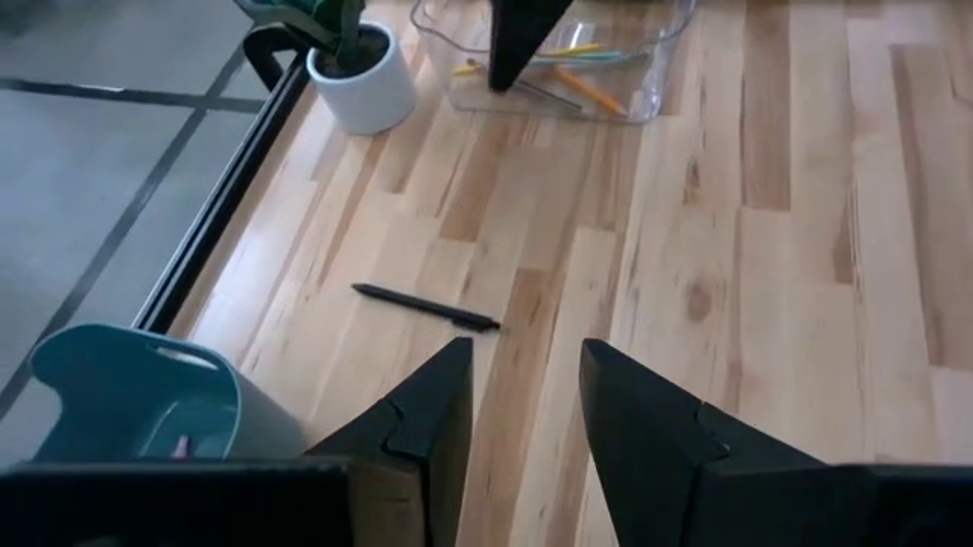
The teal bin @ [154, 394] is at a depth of 41.4 cm.
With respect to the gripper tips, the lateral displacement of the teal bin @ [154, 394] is 29.6 cm to the left.
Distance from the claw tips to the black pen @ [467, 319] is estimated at 31.0 cm.
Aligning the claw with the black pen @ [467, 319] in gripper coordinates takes 3.0 cm to the left and 12.1 cm down.
